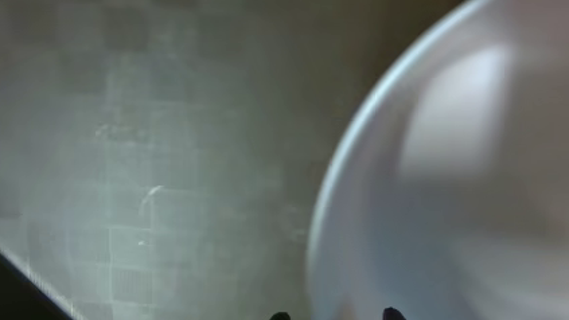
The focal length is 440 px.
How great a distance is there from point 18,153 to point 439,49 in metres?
0.119

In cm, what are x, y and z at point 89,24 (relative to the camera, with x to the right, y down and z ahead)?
(-5.1, -3.6, 12.3)

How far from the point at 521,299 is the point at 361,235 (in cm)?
5.0

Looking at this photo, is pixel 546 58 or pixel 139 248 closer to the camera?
pixel 546 58

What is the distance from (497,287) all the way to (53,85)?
0.136 metres

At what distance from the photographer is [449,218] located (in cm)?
11.6

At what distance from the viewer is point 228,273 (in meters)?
0.131

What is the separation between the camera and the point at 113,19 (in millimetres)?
123

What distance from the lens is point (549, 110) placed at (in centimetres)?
10.6

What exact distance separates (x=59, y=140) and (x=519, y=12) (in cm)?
12.5

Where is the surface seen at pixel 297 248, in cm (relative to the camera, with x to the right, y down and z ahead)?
(0.4, 2.6, 12.7)

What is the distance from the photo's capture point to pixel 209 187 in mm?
127

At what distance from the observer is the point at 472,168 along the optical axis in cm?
11.3

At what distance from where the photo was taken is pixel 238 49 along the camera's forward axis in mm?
120

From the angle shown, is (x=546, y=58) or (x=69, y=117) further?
(x=69, y=117)

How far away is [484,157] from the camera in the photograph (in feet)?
0.366

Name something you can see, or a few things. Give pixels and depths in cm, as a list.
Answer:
- white bowl (548, 178): 11.0 cm

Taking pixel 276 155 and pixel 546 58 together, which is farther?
pixel 276 155
